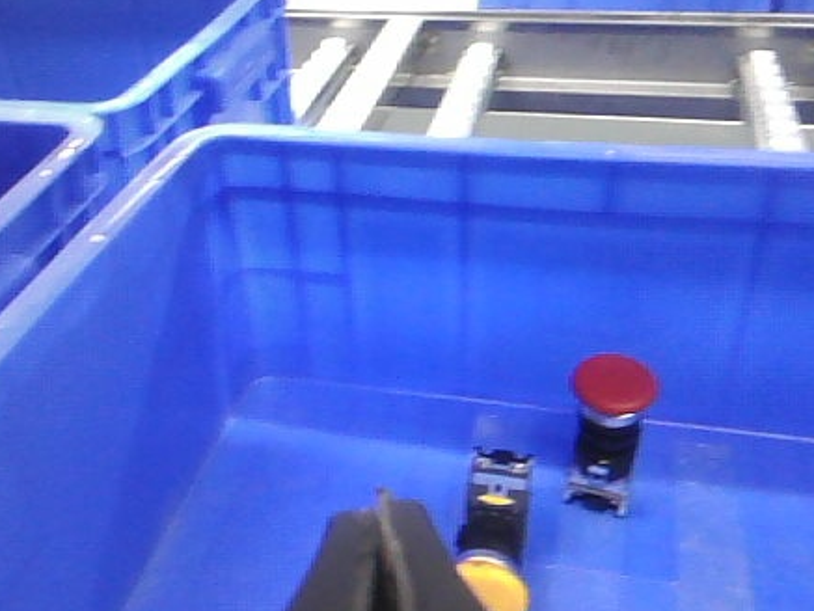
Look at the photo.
Operator: Could you tell me whether the red button would fit into a gap 8.7cm wide?
Robot: yes
